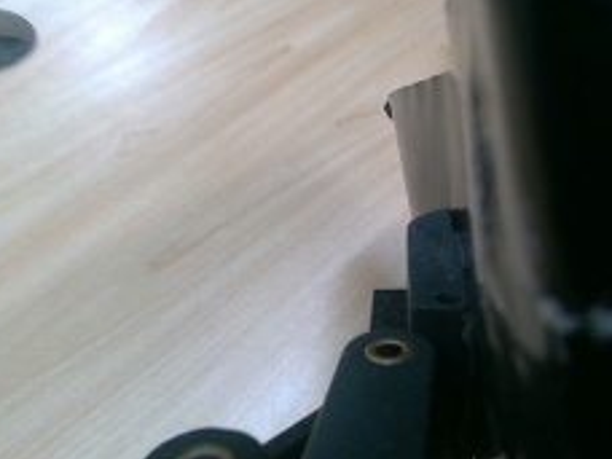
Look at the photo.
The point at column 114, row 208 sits 25.9 cm from the camera.
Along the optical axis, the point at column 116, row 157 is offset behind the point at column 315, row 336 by 4.2 cm.
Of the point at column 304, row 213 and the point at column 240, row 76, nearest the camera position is the point at column 304, row 213.
